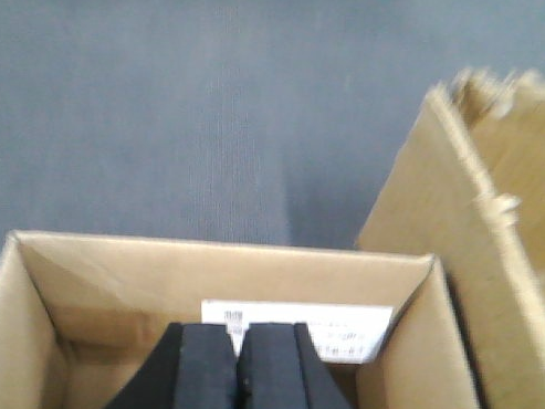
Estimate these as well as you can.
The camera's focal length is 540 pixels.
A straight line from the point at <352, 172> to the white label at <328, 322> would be 25.2 cm long.
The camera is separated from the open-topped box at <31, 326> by 26.2 cm.
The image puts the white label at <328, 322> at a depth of 29.4 cm.
